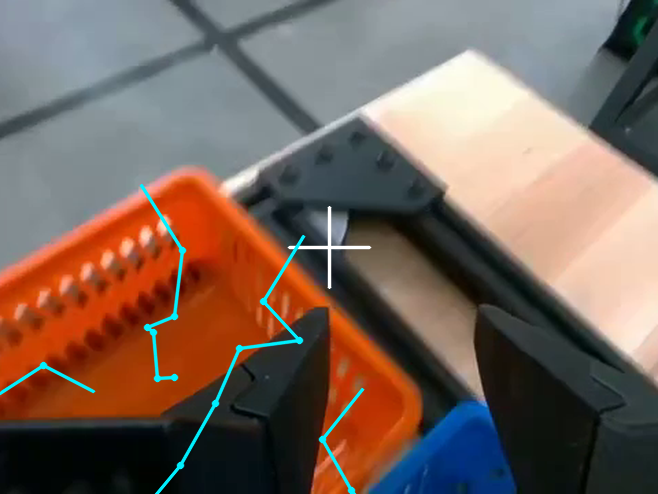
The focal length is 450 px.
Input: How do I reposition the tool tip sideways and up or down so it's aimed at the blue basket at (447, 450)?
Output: Right: 1.2 centimeters, down: 4.0 centimeters.
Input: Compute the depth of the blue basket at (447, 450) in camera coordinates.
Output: Roughly 12.3 centimeters.
